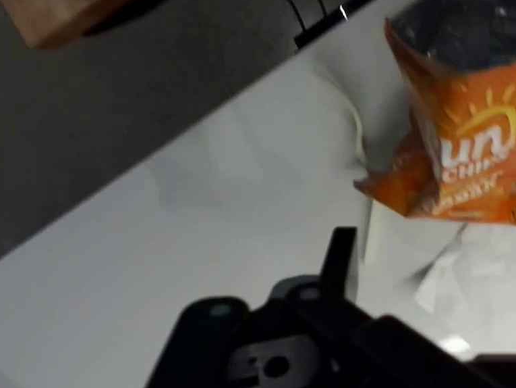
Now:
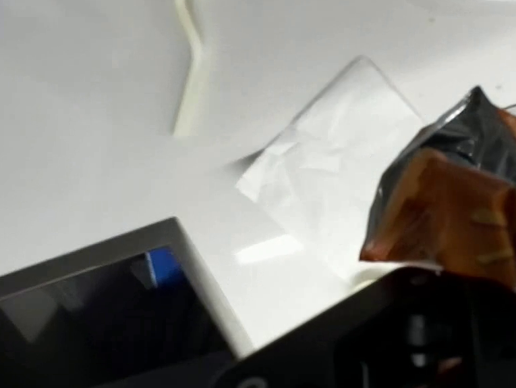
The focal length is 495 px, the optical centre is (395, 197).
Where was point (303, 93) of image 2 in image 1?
hidden
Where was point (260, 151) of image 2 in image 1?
[431, 264]
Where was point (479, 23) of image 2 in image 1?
out of view
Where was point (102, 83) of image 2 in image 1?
[297, 224]
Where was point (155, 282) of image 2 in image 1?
out of view
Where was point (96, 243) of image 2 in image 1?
hidden
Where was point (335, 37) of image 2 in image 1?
hidden
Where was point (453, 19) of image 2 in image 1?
out of view
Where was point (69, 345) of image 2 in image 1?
out of view
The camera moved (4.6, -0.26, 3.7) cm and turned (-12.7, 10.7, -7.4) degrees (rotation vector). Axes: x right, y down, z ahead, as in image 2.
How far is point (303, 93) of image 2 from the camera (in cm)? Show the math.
Same point in image 1: hidden, so can't triangulate
Estimated depth ≈ 31.2 cm
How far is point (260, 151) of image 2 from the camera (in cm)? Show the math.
Same point in image 1: (431, 264)
Lens distortion: small
Corrected for the turn = (431, 264) rotated by (12.7, -10.7, 7.4) degrees = (336, 152)
Shift in x = 336 - 260 = 76 px
Pixels from centre = 336 - 395 = -59 px
Depth = (focal length × move right - pixels from centre × move ahead) / shift = (495 × 4.6 - (-59) × 3.7) / 76 = (2277 - (-218.3)) / 76 = 2495.3 / 76 = 32.8 cm
